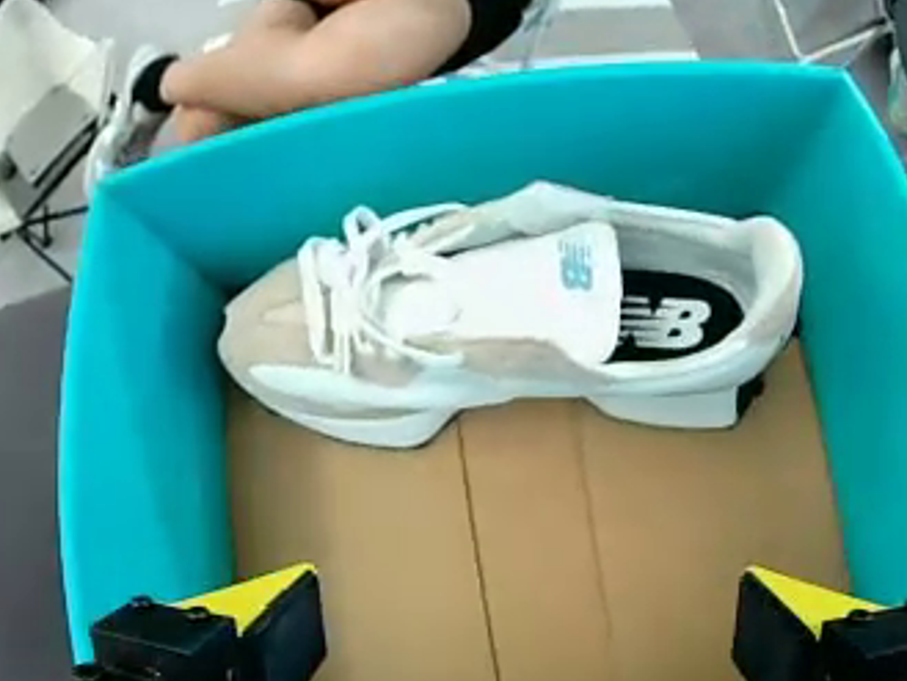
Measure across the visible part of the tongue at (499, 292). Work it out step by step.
Actual size ≈ 10.0 cm
Opposite edges: (387, 292), (621, 292)
Size in pixels = 621 − 387 = 234 px
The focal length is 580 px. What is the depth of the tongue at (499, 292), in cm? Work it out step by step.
Depth = focal length × actual size / size in pixels = 580 × 10.0 / 234 = 24.8 cm
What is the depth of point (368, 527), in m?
0.301
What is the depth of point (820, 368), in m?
0.310
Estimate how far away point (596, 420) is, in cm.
31.6
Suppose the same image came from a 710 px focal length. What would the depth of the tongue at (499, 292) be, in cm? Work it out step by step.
Depth = focal length × actual size / size in pixels = 710 × 10.0 / 234 = 30.3 cm
